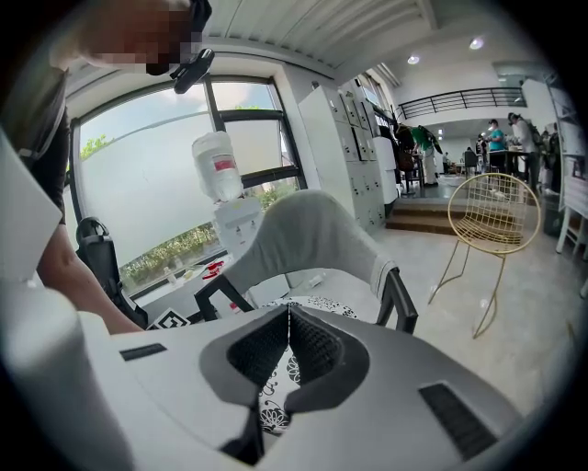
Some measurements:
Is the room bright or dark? Bright
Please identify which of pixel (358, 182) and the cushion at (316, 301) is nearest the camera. The cushion at (316, 301)
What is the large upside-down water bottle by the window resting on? A white water dispenser
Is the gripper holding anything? No, the gripper is not holding anything.
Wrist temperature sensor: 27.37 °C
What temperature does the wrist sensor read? The wrist sensor reads 27.37 °C.
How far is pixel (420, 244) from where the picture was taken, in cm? ~116.4 cm
